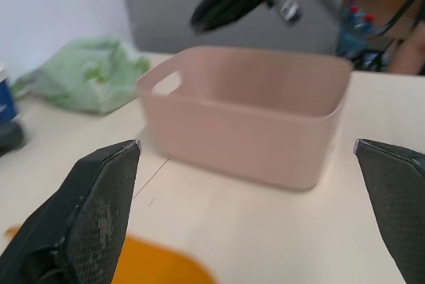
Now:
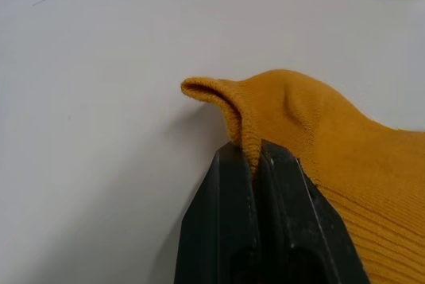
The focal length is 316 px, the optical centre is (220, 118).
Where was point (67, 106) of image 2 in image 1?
out of view
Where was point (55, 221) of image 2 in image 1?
out of view
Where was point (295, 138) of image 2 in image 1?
out of view
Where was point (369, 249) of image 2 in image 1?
out of view
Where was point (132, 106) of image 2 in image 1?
out of view
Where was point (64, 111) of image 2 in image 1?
out of view
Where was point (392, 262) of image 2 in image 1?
out of view
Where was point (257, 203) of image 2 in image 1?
out of view
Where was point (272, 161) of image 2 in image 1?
out of view
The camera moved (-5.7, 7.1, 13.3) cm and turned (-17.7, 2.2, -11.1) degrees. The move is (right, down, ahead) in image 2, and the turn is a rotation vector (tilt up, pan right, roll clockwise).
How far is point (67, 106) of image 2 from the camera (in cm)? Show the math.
In image 1: out of view, so can't triangulate
Depth: about 12.0 cm
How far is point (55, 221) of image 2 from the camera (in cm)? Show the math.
In image 1: out of view, so can't triangulate
Depth: about 9.2 cm
